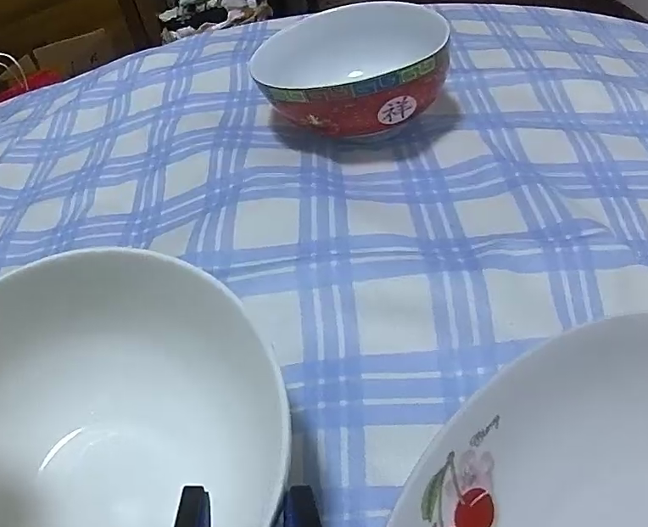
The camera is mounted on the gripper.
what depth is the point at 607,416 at approx. 14.0 centimeters
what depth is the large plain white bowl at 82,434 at approx. 16.6 centimeters
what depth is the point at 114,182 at approx. 29.7 centimeters
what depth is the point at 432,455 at approx. 12.5 centimeters
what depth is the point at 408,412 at approx. 17.1 centimeters
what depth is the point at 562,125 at approx. 27.6 centimeters
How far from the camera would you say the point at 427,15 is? approx. 27.5 centimeters
